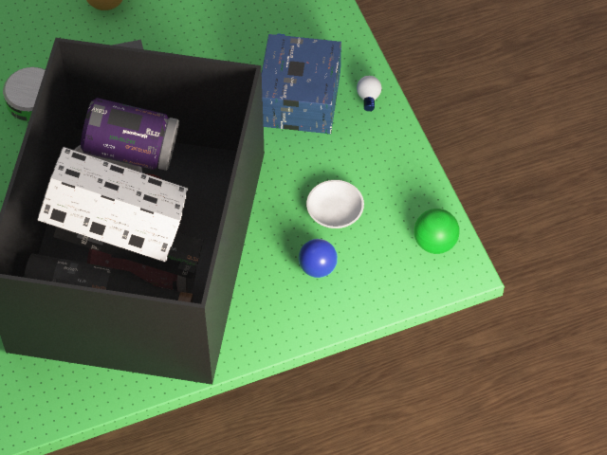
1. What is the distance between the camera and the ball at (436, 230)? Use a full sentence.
In this image, the depth of the ball at (436, 230) is roughly 8.0 ft.
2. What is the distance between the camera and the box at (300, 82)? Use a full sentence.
In this image, the depth of the box at (300, 82) is roughly 8.4 ft.
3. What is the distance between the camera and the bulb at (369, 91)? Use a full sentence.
In this image, the depth of the bulb at (369, 91) is roughly 8.6 ft.
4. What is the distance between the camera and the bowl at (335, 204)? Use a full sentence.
In this image, the depth of the bowl at (335, 204) is roughly 8.3 ft.
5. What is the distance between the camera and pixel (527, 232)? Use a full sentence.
In this image, the depth of pixel (527, 232) is roughly 11.2 ft.
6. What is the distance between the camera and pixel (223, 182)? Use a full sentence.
In this image, the depth of pixel (223, 182) is roughly 8.4 ft.
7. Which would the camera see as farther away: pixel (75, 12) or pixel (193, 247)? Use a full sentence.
Of the two, pixel (75, 12) and pixel (193, 247), the farther is pixel (75, 12).
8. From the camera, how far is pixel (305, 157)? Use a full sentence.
The distance from the camera to pixel (305, 157) is 8.5 ft.
